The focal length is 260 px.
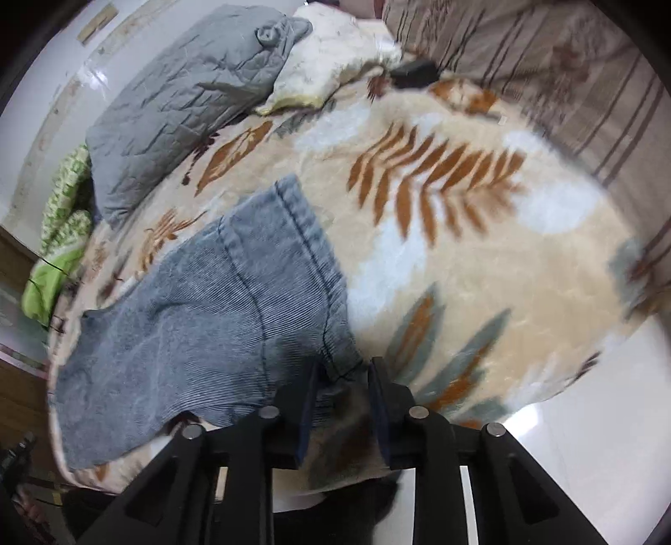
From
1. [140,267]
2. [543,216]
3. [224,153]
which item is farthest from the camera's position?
[224,153]

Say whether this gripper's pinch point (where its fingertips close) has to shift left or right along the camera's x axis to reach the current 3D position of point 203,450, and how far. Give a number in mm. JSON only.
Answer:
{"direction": "left", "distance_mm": 42}

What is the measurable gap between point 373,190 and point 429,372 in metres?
0.147

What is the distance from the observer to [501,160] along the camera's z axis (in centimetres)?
16.1

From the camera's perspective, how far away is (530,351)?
12.4cm

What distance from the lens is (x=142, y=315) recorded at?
0.618 feet

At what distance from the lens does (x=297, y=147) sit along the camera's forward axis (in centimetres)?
26.9

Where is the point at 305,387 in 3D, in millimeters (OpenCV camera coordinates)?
(-13, 35, 94)

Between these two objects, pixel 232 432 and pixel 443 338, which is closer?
pixel 232 432

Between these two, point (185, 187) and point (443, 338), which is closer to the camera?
point (443, 338)

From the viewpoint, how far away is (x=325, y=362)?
6.00 inches

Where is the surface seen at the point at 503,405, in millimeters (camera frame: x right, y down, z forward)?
(100, 67, 125)

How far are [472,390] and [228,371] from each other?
0.503 ft

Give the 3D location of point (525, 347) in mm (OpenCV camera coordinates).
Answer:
(113, 31, 125)

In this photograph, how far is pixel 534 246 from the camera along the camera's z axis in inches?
5.37

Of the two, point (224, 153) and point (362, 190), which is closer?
point (362, 190)

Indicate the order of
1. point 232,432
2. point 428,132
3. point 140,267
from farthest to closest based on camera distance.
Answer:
point 140,267 > point 428,132 > point 232,432

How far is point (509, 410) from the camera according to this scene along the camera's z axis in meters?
0.124

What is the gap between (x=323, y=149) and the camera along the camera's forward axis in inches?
9.85

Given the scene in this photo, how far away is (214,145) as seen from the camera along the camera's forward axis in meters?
0.397

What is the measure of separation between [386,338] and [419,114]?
212 millimetres

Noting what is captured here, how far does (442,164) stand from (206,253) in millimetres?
200

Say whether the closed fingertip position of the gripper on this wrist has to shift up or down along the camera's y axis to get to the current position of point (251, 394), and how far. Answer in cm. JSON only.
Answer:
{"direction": "down", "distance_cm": 2.5}

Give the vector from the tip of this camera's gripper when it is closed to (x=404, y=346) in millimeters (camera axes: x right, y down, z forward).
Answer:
(37, -6, 21)

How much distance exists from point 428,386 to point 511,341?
0.190 ft

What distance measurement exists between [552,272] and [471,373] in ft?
0.289

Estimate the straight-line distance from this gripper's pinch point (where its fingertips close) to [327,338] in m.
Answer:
0.031
